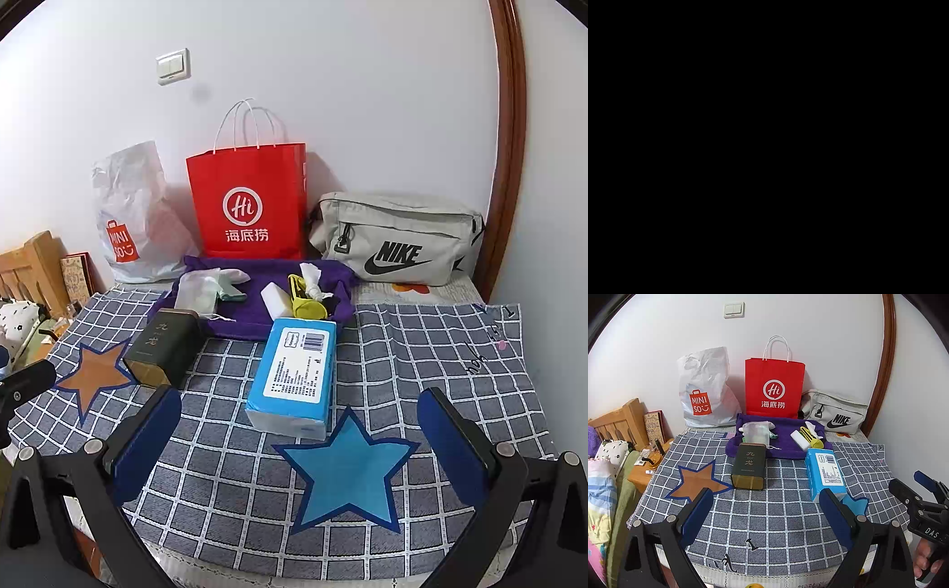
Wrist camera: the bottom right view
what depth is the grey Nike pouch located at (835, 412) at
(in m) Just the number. 0.54
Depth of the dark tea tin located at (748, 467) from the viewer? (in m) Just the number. 0.33
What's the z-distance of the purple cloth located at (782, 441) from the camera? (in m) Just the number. 0.51
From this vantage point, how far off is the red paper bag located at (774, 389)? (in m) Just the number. 0.50
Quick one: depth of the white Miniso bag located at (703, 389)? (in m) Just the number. 0.41
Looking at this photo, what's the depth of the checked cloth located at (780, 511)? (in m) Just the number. 0.31
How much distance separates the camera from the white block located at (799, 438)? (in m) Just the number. 0.45
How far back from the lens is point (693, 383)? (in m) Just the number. 0.39
